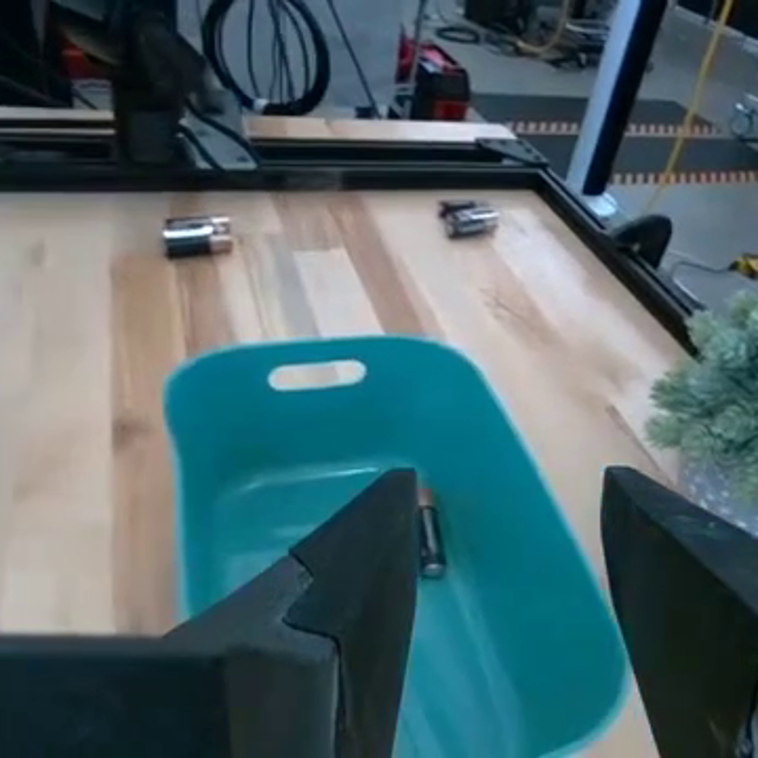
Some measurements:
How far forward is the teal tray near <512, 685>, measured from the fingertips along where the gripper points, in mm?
about 129 mm
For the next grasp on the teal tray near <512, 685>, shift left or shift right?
right
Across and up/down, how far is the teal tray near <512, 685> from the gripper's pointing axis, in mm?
20 mm right, then 165 mm down
